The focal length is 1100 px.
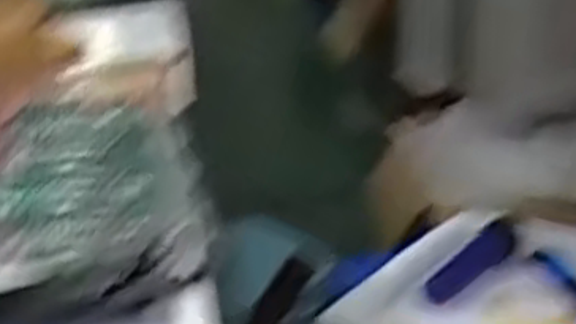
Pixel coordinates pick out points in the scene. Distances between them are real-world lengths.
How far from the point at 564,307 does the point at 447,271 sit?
123 mm

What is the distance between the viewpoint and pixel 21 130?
1.15 metres

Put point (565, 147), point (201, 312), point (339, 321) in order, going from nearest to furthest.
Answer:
point (201, 312) < point (339, 321) < point (565, 147)

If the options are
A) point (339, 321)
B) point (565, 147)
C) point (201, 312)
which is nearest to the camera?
point (201, 312)

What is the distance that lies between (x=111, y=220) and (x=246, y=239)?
644 mm

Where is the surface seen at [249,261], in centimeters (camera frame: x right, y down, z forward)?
(-5.3, 13.7, 150.7)

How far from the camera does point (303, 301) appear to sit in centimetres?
138.3

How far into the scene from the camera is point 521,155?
2016 millimetres

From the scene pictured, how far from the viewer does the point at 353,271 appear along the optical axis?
4.297 feet

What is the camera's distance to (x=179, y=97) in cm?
126.0

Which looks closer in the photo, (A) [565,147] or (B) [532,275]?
(B) [532,275]

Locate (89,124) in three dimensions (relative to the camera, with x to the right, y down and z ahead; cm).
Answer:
(-20.2, -3.9, 110.5)

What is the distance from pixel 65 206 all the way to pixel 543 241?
600 mm

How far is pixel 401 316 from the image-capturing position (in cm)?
115.4

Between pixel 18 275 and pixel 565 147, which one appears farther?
pixel 565 147

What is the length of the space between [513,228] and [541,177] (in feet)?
2.47

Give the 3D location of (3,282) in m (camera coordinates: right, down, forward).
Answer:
(-0.194, 0.083, 0.736)

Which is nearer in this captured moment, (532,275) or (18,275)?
(18,275)

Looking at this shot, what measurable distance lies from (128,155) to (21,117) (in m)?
0.17

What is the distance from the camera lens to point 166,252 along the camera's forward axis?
2.472 ft

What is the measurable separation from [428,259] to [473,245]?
58mm

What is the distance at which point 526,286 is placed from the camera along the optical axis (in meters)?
1.18

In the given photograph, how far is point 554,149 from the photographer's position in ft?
6.69
